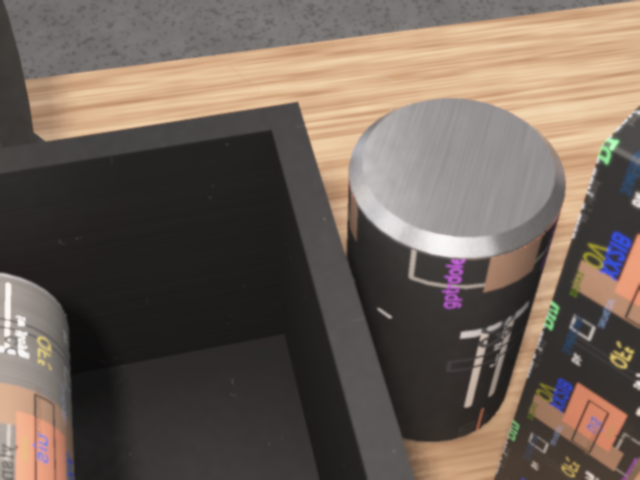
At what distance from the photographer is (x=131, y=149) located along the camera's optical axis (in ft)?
0.95

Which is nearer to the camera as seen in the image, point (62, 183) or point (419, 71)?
point (62, 183)

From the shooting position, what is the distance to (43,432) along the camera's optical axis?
0.815ft

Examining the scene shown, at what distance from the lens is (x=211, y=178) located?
0.31 meters

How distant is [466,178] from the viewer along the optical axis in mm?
280

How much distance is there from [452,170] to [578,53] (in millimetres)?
254

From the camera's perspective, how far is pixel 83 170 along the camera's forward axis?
0.29 metres

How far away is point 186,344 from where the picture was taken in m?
0.38

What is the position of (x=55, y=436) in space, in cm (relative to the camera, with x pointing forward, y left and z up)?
(25.2, 7.1, -5.3)

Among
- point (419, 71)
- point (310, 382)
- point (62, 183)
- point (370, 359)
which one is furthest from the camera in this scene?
point (419, 71)

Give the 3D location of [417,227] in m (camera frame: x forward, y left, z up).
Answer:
(0.268, -0.028, 0.004)

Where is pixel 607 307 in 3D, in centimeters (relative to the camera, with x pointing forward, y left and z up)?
(24.1, -7.4, -1.7)

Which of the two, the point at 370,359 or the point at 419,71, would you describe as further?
the point at 419,71

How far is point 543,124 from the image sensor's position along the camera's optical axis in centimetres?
46.8

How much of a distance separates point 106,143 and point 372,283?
9.4 cm

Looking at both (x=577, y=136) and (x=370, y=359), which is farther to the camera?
(x=577, y=136)

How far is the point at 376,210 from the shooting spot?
10.81 inches

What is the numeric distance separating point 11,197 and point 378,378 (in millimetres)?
133

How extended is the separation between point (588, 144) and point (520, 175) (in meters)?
0.19

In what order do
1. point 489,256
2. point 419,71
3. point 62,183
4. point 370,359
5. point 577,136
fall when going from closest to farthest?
point 370,359
point 489,256
point 62,183
point 577,136
point 419,71

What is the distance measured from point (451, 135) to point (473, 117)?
0.036ft

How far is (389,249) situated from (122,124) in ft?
0.77

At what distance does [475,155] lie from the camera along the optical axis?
0.938ft
